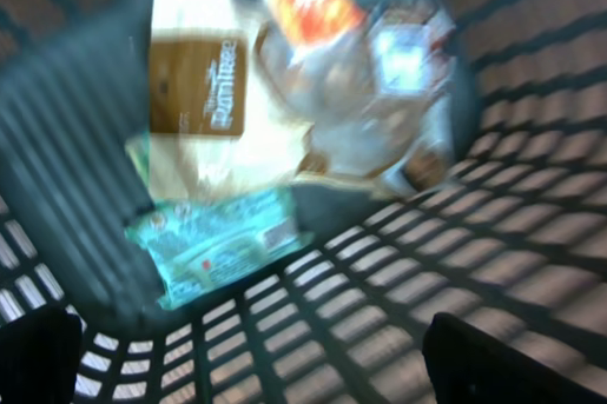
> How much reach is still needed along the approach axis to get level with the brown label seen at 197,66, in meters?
About 0.189 m along the axis.
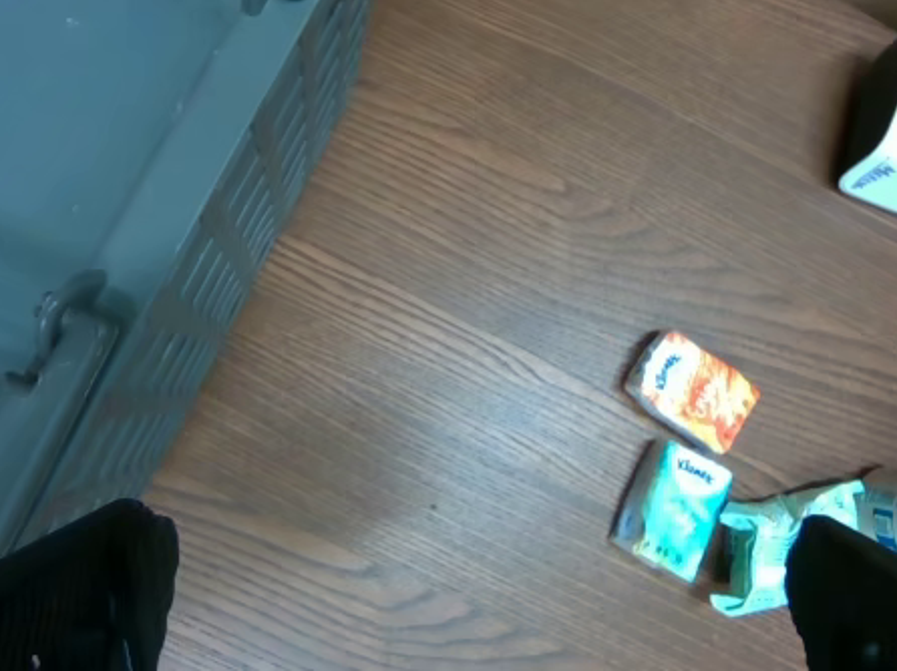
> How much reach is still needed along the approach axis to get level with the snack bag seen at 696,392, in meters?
About 0.286 m along the axis.
